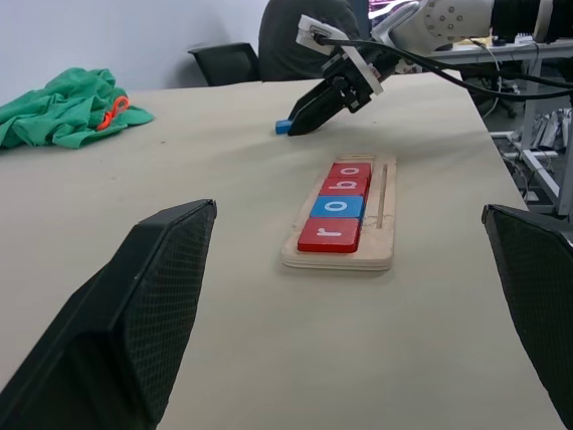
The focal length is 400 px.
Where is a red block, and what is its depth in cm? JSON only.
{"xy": [336, 236], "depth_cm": 21.6}
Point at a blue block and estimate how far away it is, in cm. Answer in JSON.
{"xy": [329, 206], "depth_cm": 25.0}
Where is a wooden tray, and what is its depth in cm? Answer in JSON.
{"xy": [374, 256], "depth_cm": 20.4}
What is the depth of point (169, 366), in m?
0.071
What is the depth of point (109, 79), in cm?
56.8
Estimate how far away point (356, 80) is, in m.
0.397
